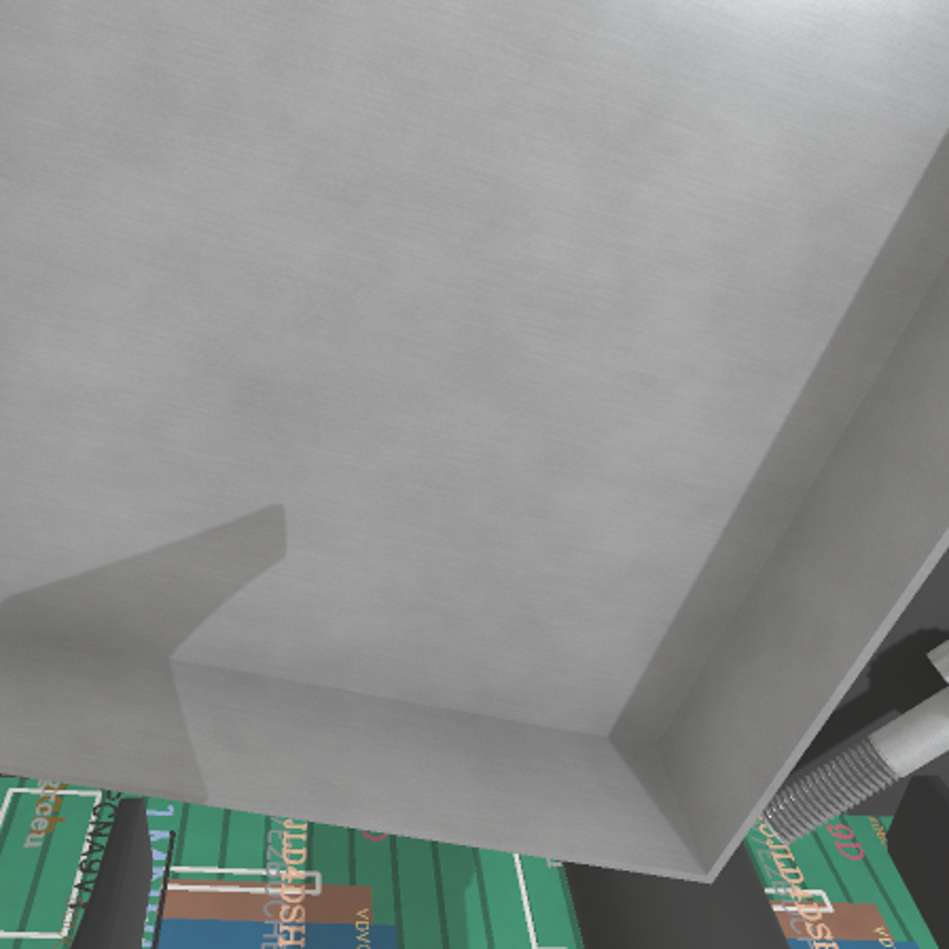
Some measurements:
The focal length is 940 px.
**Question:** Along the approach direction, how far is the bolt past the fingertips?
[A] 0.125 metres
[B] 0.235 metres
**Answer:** A

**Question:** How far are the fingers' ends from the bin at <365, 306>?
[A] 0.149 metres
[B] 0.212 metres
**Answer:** A

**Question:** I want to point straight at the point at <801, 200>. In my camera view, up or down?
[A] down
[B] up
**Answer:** B

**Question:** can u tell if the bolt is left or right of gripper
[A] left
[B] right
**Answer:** B

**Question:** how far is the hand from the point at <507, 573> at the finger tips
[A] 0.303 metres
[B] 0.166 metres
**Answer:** B

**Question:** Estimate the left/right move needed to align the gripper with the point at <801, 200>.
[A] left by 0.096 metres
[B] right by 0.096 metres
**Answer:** B

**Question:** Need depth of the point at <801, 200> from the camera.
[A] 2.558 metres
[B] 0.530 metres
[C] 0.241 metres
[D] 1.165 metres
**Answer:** C

